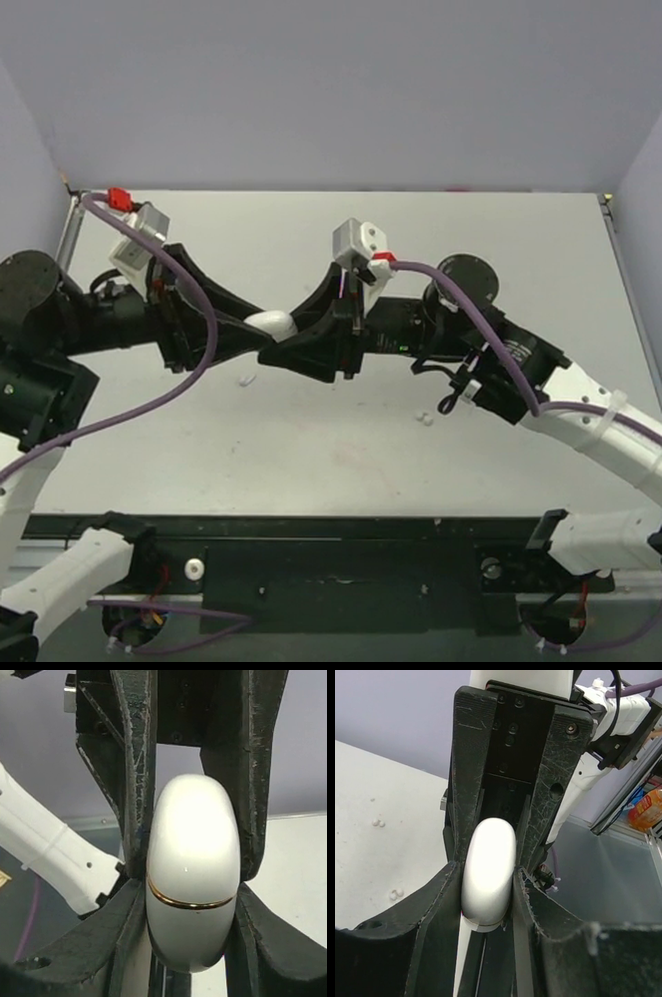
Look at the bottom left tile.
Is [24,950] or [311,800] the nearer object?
[24,950]

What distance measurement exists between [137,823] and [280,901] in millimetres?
545

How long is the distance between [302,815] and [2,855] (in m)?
0.539

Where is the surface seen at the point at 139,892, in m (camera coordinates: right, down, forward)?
(-0.007, 0.016, 0.123)

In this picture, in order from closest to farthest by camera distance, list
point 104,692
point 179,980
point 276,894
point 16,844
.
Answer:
point 104,692 → point 16,844 → point 179,980 → point 276,894

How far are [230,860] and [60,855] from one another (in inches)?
15.63

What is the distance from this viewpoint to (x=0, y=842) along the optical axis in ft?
1.550

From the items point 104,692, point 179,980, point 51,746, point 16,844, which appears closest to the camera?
point 104,692

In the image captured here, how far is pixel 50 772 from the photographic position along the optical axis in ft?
2.503

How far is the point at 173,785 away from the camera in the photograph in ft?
0.383

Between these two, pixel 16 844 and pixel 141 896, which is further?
pixel 16 844

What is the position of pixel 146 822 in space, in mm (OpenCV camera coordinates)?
(-4, -3, 118)

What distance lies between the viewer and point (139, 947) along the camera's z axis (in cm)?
10.1

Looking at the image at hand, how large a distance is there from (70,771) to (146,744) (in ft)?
2.169

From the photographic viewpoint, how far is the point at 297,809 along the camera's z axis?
785mm

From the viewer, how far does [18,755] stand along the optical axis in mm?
742

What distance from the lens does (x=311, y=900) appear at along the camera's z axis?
61.2 cm

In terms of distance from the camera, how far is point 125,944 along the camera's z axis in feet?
0.286

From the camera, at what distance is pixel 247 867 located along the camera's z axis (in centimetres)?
12.4

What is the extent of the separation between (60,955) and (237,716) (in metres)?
0.088

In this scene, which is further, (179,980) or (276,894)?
(276,894)

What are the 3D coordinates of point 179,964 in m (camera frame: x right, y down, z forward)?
(0.004, 0.034, 0.112)

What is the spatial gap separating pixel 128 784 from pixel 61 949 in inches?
2.06
